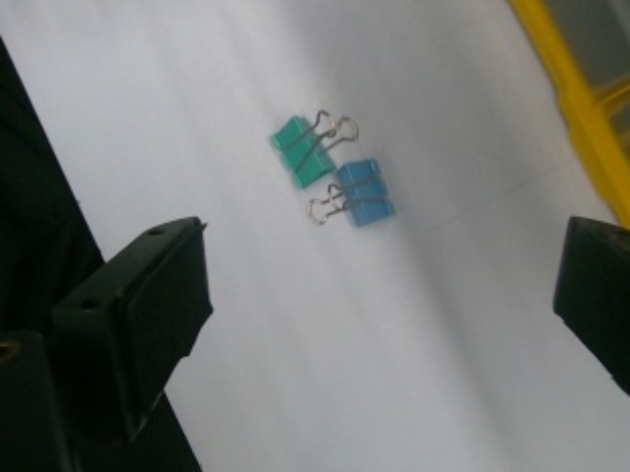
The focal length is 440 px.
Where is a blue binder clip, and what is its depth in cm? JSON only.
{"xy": [359, 191], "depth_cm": 29.2}
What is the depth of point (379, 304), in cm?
30.8
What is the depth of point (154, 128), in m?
0.305
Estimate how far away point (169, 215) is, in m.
0.304
